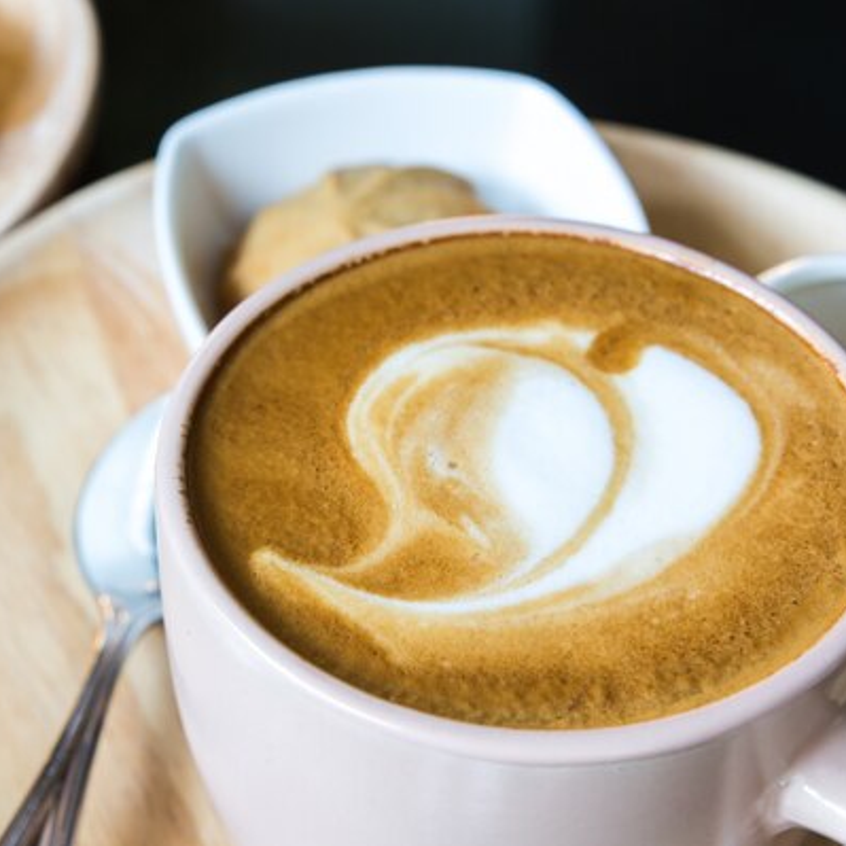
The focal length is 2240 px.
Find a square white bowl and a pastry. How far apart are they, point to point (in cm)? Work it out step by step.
Square white bowl: pixel (369, 130), depth: about 39.5 cm
Pastry: pixel (342, 219), depth: about 36.8 cm
Offset across the image: about 1.9 cm
Depth offset = 39.5 - 36.8 = 2.7 cm
Straight-line distance = sqrt(offset across the image^2 + depth offset^2) = sqrt(1.9^2 + 2.7^2) = 3.3 cm
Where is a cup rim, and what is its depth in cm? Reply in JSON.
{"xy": [505, 736], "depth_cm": 24.4}
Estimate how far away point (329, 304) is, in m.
0.292
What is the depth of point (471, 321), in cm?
29.0
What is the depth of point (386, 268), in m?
0.297
